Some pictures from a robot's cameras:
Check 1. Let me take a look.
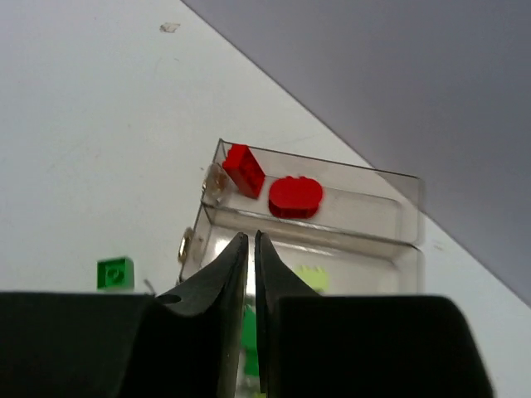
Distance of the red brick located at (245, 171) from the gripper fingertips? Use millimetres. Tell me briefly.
219 mm away.
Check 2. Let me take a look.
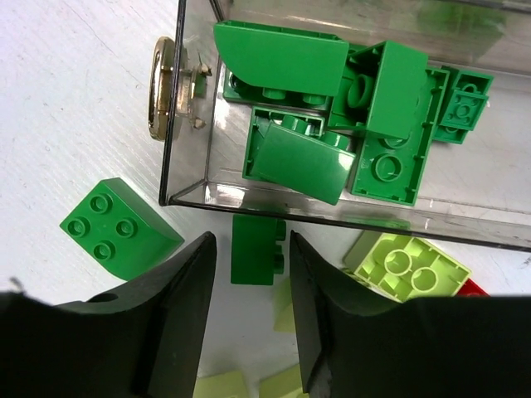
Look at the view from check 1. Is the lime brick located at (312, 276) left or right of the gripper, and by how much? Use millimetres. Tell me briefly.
Just about 54 mm right.
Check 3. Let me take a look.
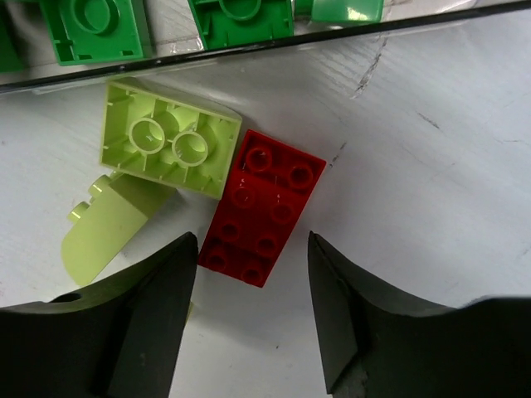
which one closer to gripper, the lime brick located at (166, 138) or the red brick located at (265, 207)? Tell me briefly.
The red brick is nearer.
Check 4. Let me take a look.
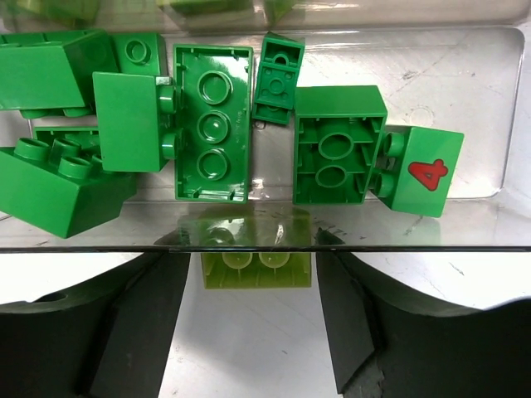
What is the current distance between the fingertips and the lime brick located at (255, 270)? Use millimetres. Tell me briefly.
Looks like 14 mm.
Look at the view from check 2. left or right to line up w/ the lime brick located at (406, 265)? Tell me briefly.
Should be right.
